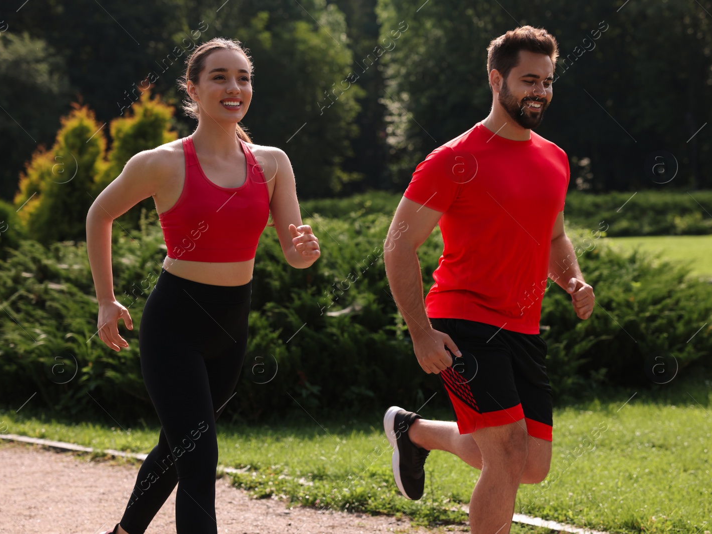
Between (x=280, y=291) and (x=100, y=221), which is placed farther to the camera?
(x=280, y=291)

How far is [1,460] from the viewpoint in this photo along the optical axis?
18.7 feet

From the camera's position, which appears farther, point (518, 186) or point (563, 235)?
point (563, 235)

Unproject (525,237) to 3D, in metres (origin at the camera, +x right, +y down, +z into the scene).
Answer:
(0.68, -0.12, 3.11)

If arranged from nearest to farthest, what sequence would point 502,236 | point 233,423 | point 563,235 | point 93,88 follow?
point 502,236 → point 563,235 → point 233,423 → point 93,88

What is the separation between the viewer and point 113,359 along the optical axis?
264 inches

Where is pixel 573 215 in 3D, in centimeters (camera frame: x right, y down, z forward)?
(734, -174, 2608)

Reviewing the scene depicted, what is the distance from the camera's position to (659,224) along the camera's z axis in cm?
2386

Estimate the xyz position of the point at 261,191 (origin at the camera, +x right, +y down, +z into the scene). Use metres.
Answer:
(-0.39, -0.32, 3.24)

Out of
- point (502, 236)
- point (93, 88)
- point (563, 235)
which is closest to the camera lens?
point (502, 236)

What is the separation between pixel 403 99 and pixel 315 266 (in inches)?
1552

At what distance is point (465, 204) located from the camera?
309 centimetres

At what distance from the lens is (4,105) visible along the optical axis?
3334 centimetres

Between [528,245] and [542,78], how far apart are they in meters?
0.69

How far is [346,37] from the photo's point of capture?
53661 mm

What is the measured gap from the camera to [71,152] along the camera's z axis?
10.8m

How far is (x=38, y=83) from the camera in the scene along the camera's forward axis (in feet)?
112

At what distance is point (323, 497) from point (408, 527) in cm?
63

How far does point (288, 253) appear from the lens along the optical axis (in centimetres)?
337

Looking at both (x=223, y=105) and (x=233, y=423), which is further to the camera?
(x=233, y=423)

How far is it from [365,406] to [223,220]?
12.7 feet

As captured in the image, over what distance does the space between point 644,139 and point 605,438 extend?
4126 cm

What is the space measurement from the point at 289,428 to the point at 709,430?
128 inches
